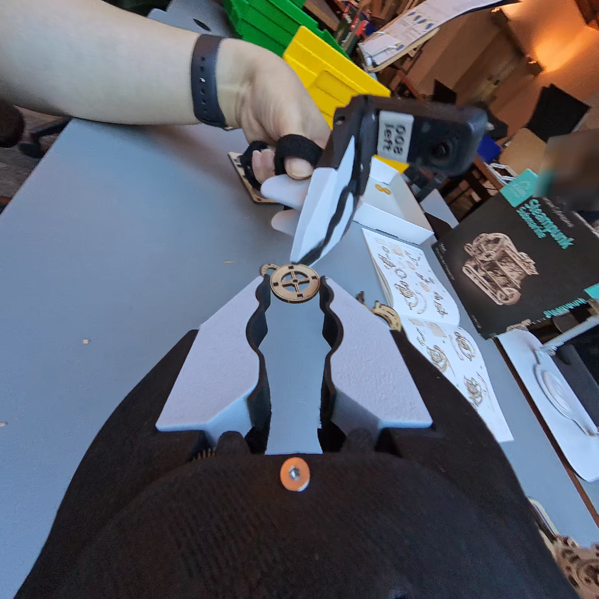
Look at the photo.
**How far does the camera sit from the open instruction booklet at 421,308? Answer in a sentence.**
The z-distance from the camera to the open instruction booklet at 421,308 is 338 millimeters.

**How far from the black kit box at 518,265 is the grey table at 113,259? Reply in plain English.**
Straight-line distance, the grey table at 113,259 to the black kit box at 518,265: 484 millimeters.

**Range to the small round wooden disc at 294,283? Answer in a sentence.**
The small round wooden disc at 294,283 has a depth from the camera of 149 millimeters.

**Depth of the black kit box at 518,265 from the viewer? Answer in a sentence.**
The range from the camera to the black kit box at 518,265 is 361 millimeters.

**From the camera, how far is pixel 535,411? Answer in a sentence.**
The range from the camera to pixel 535,411 is 359 millimeters.

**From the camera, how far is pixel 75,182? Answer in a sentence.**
The estimated depth of pixel 75,182 from the camera is 199 millimeters.

